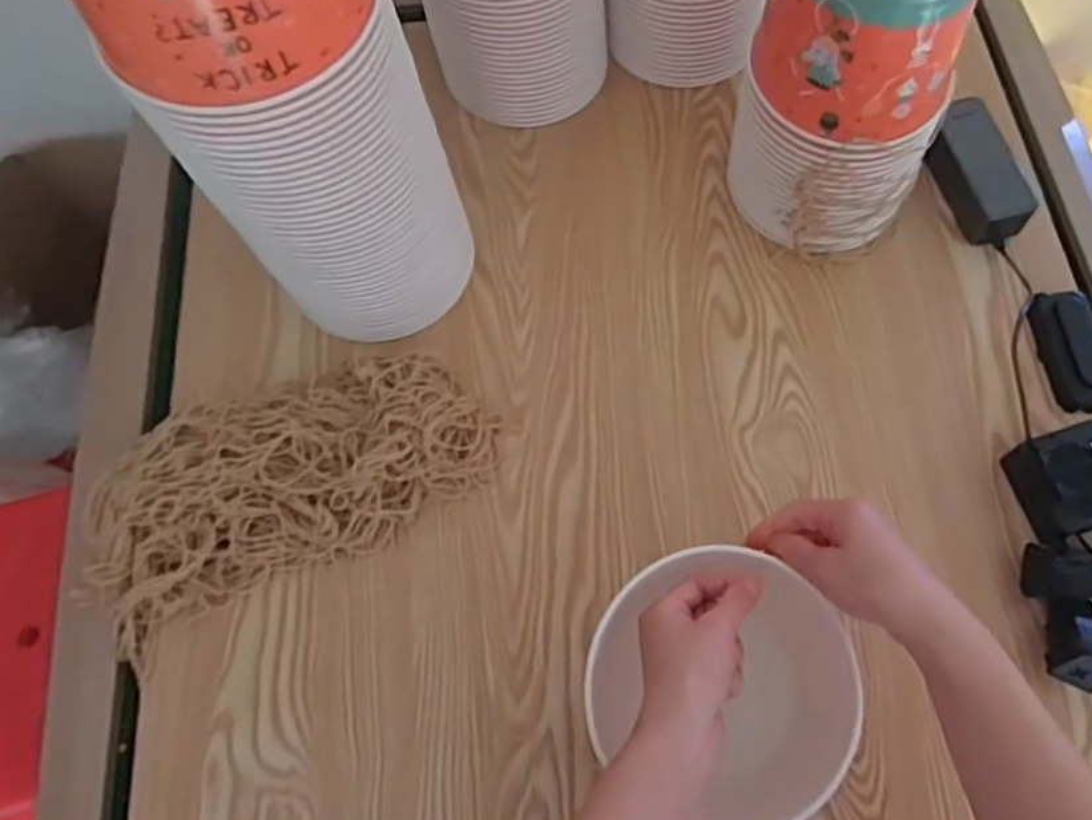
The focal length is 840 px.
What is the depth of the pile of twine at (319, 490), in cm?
65.1
